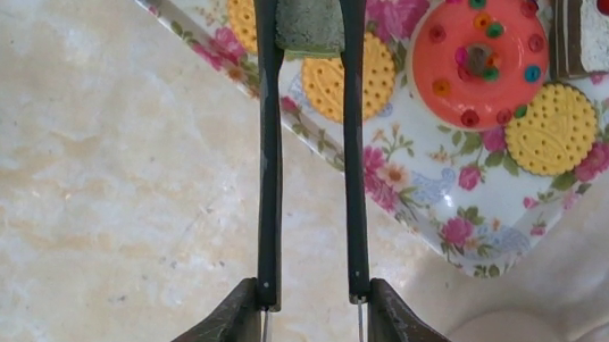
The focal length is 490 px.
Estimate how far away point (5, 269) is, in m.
0.287
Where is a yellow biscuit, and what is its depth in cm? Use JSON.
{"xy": [551, 135], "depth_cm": 26.1}
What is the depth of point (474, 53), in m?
0.233
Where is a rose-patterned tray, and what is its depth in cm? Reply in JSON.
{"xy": [448, 182], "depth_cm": 27.4}
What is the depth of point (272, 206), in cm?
13.9
